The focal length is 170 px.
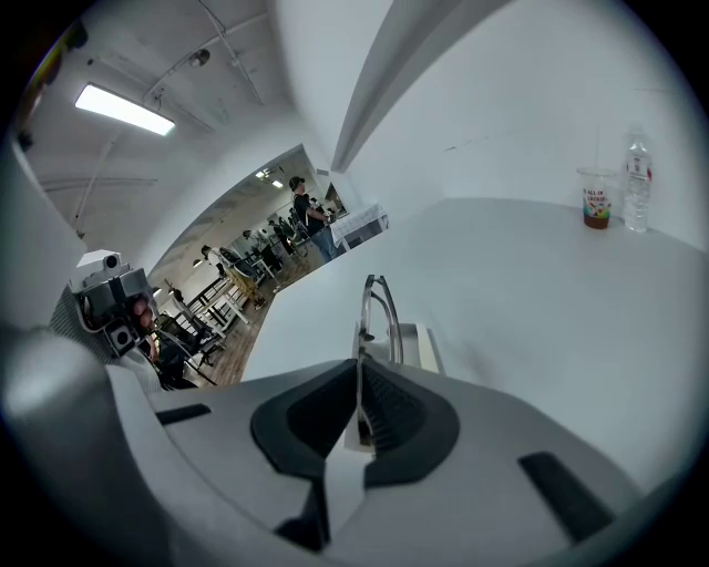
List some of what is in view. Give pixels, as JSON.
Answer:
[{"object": "open glasses case", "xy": [429, 349]}]

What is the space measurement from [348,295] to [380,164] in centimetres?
125.3

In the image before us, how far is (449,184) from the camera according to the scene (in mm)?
700

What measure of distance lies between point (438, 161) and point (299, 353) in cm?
95.6

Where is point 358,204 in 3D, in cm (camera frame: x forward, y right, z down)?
(260.6, -2.1, -122.4)

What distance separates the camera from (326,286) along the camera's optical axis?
555 mm

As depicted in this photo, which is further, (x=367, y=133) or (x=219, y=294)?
(x=219, y=294)

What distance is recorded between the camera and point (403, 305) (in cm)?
31.5

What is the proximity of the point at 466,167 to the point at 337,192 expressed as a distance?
7.938ft

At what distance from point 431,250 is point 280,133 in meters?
3.064

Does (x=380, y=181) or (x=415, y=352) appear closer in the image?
(x=415, y=352)

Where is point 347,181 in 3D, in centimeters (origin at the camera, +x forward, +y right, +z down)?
(241.8, -19.6, -154.8)

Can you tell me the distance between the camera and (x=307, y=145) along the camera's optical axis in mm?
2146

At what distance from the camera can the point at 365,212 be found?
1774 millimetres

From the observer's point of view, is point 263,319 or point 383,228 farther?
point 263,319

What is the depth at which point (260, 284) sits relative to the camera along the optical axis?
15.770 feet

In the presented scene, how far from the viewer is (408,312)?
0.292m

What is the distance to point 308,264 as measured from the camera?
403.4cm
